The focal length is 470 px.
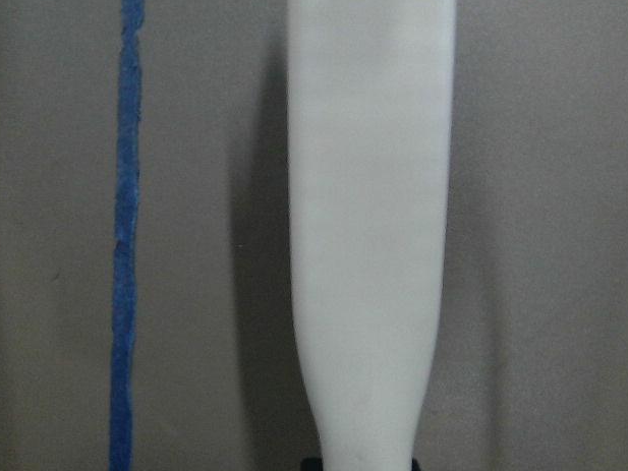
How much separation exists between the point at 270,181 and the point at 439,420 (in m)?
0.122

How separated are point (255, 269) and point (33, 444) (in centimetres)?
12.0

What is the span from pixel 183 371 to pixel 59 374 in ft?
0.172

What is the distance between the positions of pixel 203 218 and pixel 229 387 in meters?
0.072

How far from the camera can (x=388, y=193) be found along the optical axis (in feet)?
0.353

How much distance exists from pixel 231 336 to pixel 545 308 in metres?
0.131

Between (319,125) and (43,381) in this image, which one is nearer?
(319,125)

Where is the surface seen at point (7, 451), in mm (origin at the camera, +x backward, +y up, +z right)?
(-200, -92, -130)

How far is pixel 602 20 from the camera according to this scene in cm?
19.1

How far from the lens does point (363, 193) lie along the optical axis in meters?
0.108

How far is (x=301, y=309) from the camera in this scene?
11.6cm

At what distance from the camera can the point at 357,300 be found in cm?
11.0

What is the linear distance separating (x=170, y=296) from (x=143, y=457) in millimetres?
69

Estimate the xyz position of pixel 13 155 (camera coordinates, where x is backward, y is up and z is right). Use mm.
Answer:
(-196, 34, -125)

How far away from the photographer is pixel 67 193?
0.197m

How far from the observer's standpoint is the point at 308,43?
0.104 m

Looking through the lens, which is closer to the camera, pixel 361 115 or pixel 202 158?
pixel 361 115

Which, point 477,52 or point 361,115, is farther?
point 477,52

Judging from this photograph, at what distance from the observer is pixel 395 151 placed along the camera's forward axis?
0.349ft

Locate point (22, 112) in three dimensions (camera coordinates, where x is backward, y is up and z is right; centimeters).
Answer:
(-19.6, 5.1, -12.1)

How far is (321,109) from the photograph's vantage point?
4.15 inches
